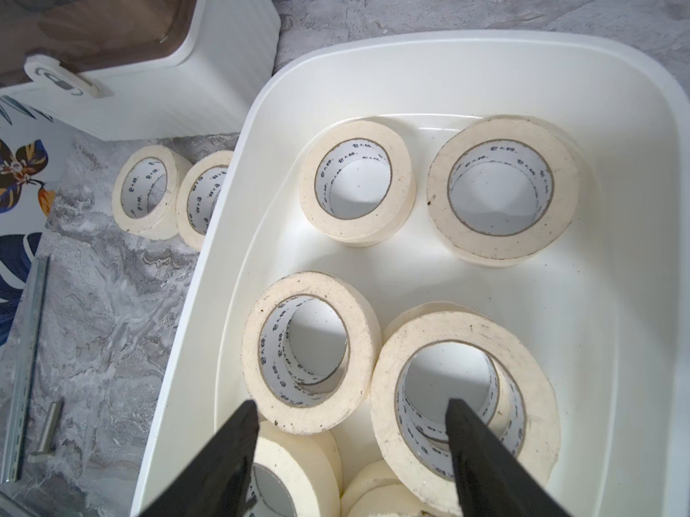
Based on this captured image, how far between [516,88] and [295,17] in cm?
33.3

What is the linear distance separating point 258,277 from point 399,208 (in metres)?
0.167

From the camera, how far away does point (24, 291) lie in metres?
0.476

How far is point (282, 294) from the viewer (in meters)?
0.248

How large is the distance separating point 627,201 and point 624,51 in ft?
0.301

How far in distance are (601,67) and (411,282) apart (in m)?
0.204

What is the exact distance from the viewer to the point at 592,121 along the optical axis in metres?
0.217

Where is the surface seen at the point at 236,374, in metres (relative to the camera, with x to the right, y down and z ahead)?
(-0.115, 0.116, 0.317)

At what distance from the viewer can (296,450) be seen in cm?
22.8

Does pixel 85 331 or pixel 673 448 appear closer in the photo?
pixel 673 448

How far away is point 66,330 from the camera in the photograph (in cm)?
42.8

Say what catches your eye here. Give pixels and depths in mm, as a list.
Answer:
- top roll (536, 381): 177 mm

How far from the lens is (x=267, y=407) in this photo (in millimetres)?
235

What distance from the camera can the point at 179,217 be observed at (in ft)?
1.175

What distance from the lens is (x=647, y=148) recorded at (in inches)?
7.12

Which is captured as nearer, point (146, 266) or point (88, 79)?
point (88, 79)

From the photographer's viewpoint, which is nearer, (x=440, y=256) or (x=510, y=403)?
(x=510, y=403)

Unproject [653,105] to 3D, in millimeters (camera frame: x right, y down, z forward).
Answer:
(195, -90, 174)
